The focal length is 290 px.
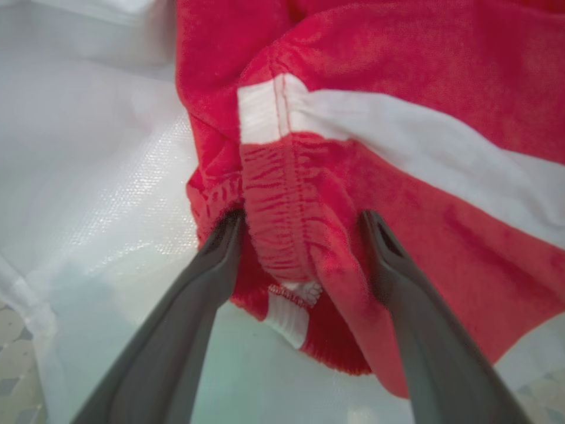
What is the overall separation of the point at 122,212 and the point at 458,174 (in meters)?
0.140

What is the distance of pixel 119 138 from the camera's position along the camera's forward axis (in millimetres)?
117

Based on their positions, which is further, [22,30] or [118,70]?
[118,70]

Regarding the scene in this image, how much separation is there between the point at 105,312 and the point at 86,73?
0.096 m

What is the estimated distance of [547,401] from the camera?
11.3 cm

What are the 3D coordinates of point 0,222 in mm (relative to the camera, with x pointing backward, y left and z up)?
(-101, 100, -4)

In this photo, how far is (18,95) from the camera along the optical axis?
0.278 ft

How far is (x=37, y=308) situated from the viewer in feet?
0.384

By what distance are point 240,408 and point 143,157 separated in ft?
0.378

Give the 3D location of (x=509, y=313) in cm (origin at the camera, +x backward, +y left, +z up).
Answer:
(-11.6, -9.7, -4.3)

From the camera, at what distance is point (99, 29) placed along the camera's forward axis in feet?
0.282

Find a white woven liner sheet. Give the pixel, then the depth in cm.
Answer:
(65, 176), 11.0 cm

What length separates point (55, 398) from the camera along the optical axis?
109 millimetres

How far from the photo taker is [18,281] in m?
0.112

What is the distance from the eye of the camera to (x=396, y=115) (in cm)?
10.4

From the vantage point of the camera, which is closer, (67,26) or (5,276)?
(67,26)

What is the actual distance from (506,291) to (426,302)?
0.076 meters

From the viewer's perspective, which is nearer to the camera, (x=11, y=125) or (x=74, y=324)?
(x=11, y=125)
